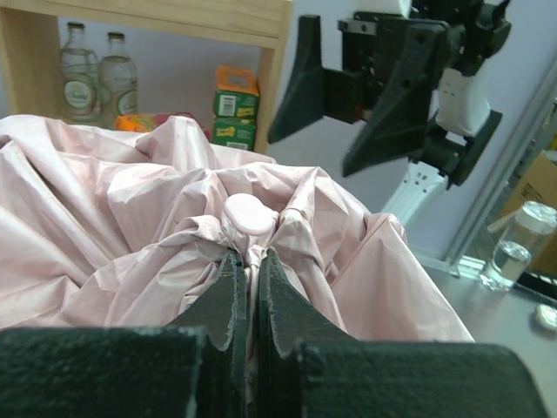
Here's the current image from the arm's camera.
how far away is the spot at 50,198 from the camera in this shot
7.3 inches
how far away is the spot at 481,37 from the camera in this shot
14.6 inches
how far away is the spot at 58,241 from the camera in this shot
7.3 inches
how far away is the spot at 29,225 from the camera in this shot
7.3 inches
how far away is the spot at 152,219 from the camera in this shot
7.0 inches
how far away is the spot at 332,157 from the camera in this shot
33.2 inches
